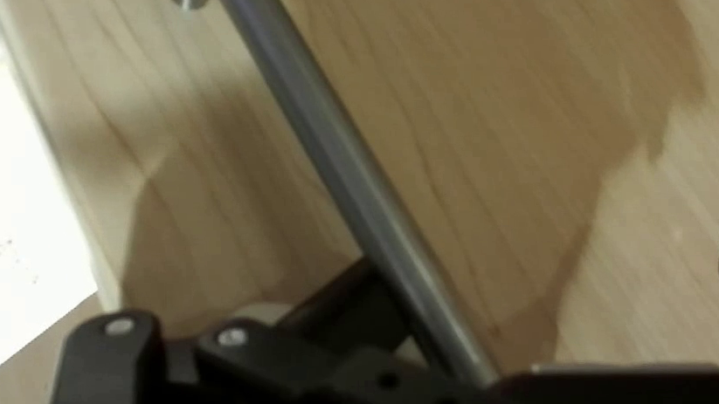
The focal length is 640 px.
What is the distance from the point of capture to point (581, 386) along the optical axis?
9.3cm

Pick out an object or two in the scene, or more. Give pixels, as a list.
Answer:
- handle bar [291,78]

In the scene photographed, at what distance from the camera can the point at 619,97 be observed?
384mm

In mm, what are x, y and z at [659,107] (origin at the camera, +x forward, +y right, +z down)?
(373, 184, -58)

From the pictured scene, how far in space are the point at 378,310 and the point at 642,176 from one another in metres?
0.30

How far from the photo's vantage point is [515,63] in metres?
0.41

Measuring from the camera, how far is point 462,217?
0.42 meters

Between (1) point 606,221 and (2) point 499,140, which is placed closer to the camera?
(1) point 606,221

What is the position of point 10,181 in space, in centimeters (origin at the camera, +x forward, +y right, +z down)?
(99.5, -50.1, -3.3)

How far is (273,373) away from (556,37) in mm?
359

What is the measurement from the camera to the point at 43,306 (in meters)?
1.02

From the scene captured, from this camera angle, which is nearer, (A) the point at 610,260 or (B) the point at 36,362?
(A) the point at 610,260

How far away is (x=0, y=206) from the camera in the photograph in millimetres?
1070

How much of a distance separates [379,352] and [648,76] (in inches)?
13.67

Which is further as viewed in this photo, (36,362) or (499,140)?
(36,362)

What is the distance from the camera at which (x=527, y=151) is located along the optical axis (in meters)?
0.41

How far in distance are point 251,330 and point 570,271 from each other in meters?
0.32

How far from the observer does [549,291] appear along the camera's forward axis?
0.40 m
